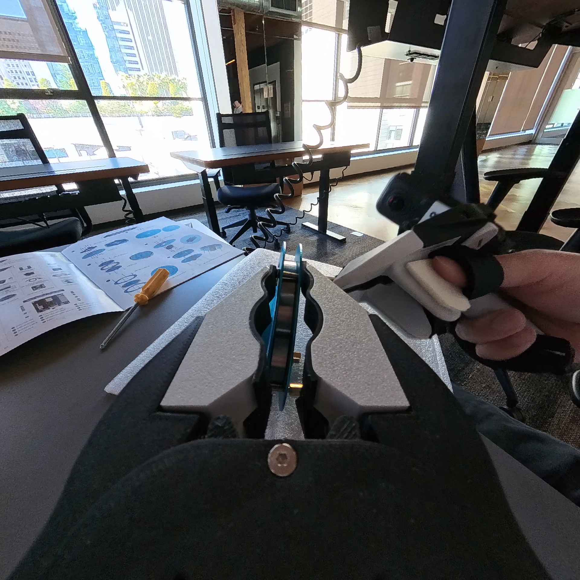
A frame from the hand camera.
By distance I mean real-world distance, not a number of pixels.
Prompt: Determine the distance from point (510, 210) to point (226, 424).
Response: Approximately 3.61 metres.

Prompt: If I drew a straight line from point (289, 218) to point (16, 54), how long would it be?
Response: Approximately 2.66 metres.

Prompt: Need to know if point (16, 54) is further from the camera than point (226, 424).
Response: Yep.

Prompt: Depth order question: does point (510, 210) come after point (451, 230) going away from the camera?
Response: Yep.

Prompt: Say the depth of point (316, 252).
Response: Approximately 2.03 metres.

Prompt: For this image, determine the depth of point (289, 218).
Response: Approximately 2.77 metres.

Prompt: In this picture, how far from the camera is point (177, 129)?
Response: Approximately 2.93 metres.

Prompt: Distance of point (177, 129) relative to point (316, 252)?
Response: Approximately 2.44 metres.

